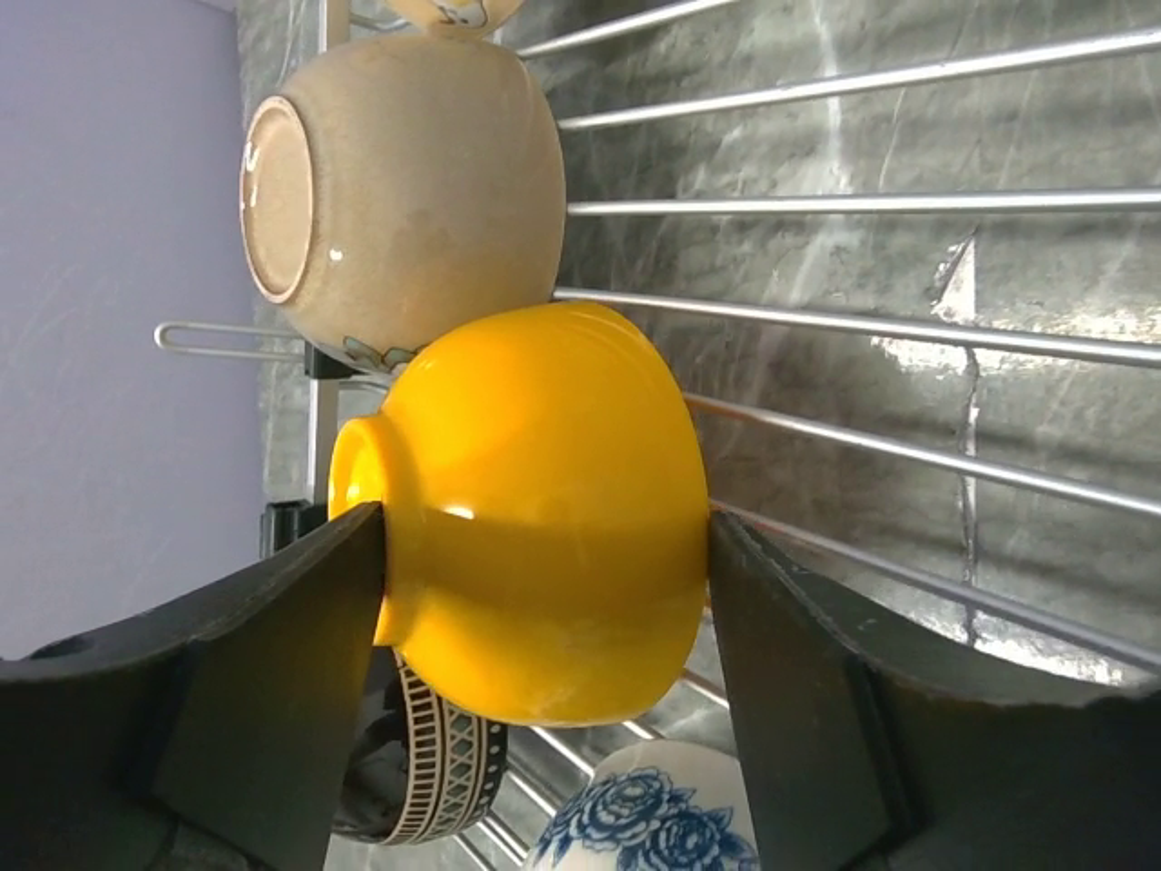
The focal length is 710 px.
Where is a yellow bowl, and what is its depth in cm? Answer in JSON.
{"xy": [530, 458], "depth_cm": 13.4}
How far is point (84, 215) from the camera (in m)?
0.511
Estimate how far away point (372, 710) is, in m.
0.116
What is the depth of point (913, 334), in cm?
17.7
